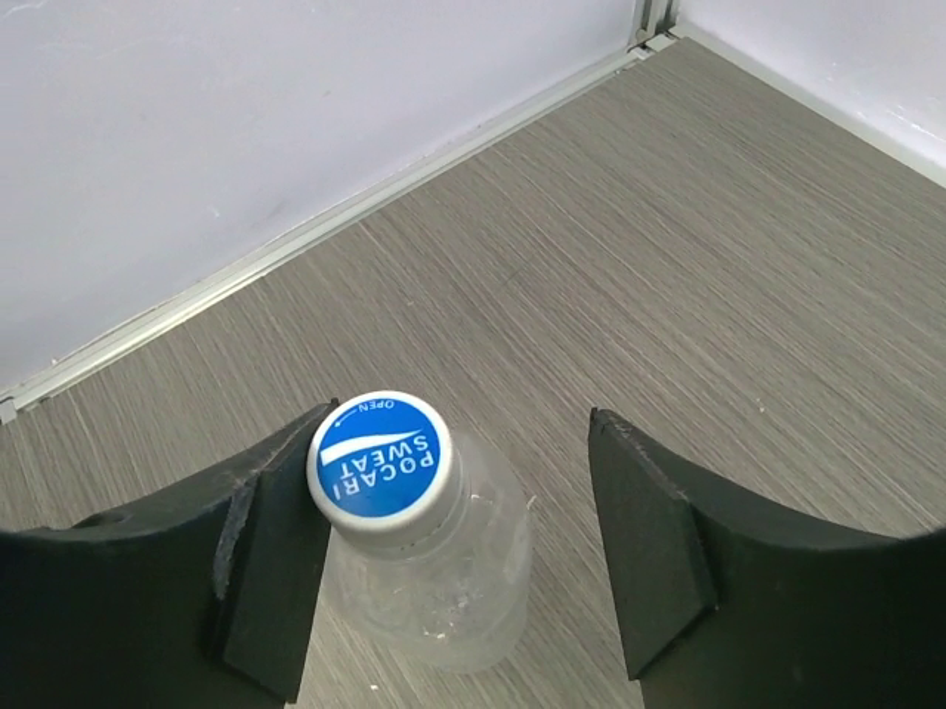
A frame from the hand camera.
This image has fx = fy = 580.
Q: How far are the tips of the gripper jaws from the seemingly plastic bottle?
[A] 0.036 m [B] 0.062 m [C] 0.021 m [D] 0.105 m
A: A
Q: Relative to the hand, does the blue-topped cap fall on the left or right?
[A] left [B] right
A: A
